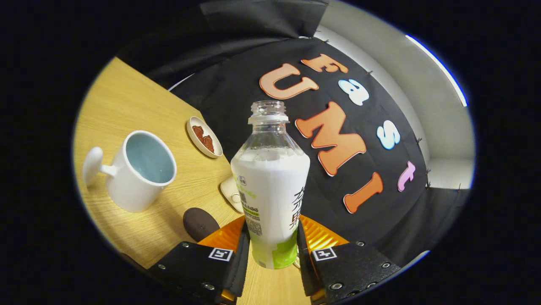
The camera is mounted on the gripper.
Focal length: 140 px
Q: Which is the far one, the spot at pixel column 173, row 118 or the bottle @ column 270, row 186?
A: spot at pixel column 173, row 118
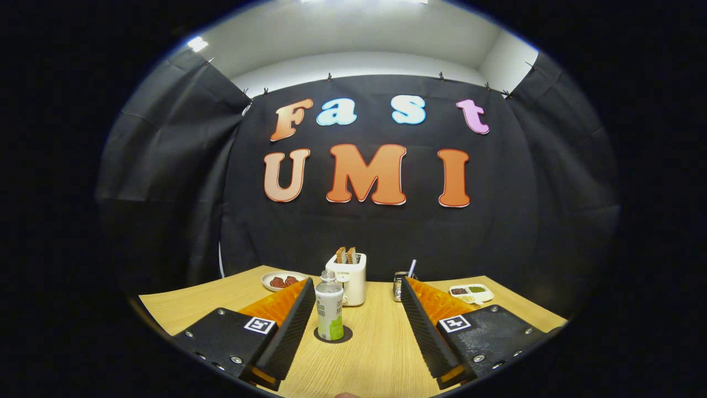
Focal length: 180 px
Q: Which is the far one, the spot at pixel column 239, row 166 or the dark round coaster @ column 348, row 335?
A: spot at pixel column 239, row 166
